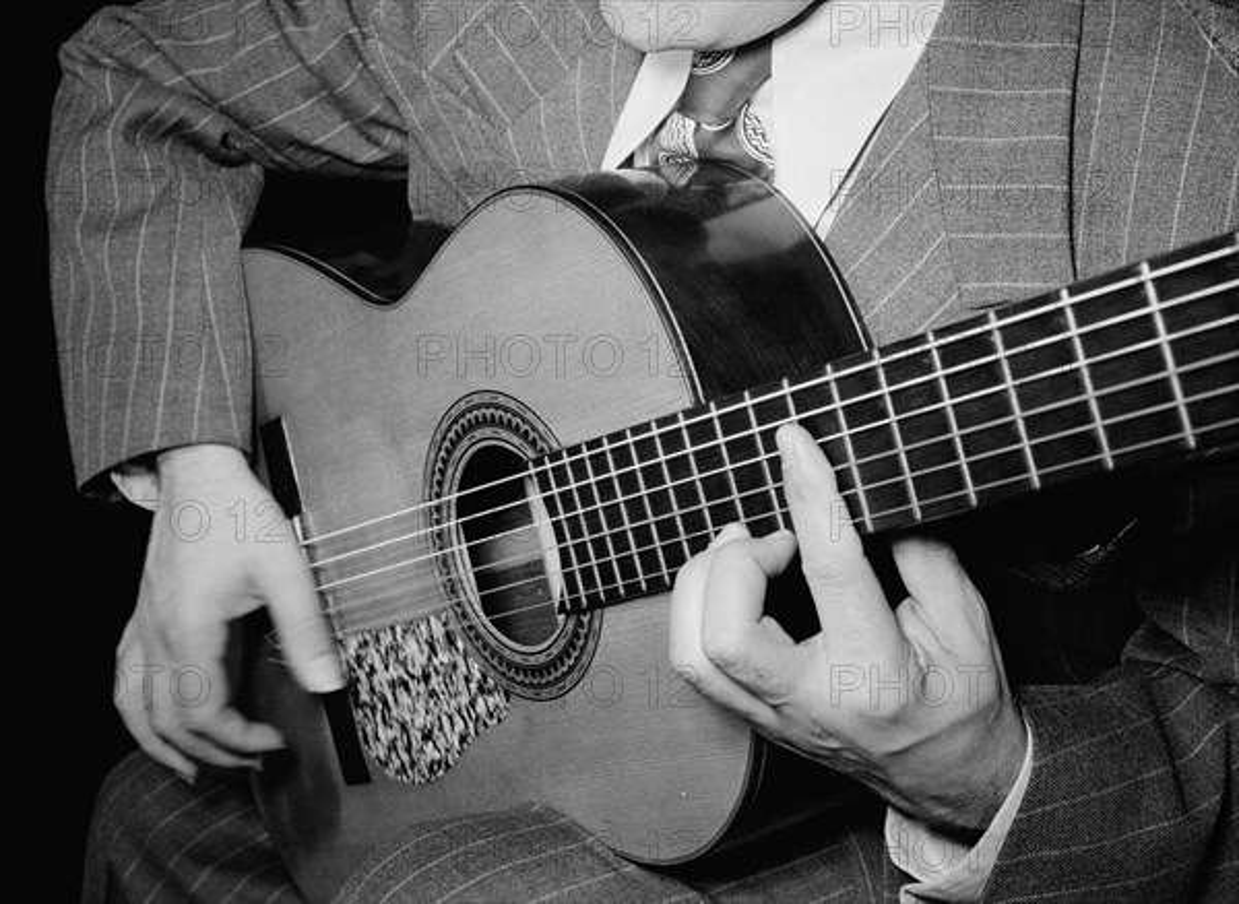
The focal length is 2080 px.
Input: What's the spatial distance between the spot at pixel (928, 56) and the guitar soundhole at (502, 547)? Use a full sentence.
Output: The distance of the spot at pixel (928, 56) from the guitar soundhole at (502, 547) is about 27.4 centimetres.
Input: How much larger is the depth of the spot at pixel (511, 708) than that of the spot at pixel (725, 589)? Use a full sentence.
Output: From the viewpoint, the spot at pixel (511, 708) is farther than the spot at pixel (725, 589) by approximately 13.4 centimetres.
Input: I want to know how far the guitar soundhole at (502, 547) is from the camera. Use a full sentence.
Output: Relative to the camera, the guitar soundhole at (502, 547) sits at a depth of 89.4 centimetres.
Input: How much distance separates the camera from the spot at pixel (521, 622)? Use a full sentence.
Output: The camera is separated from the spot at pixel (521, 622) by 89.1 centimetres.
Input: How far does the spot at pixel (511, 708) sit from the spot at pixel (521, 622)? Use a full sentence.
Output: Measured in 3D, the distance from the spot at pixel (521, 622) to the spot at pixel (511, 708) is 4.4 centimetres.
Input: The spot at pixel (928, 56) closer than 200 centimetres to the lens? Reply YES or NO.
Output: YES.
